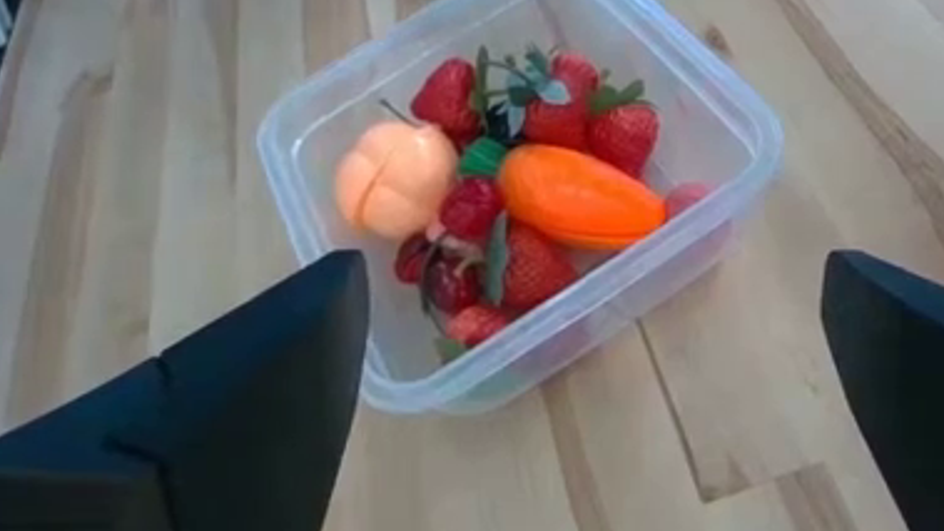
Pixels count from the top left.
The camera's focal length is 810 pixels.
I'd like to know the width of the peach-orange fruit. Report lengths in cm. No need to be exact. Leave out the unit.
5
Give me the depth of the orange carrot. Report lengths in cm. No need to be exact. Leave out the unit.
32
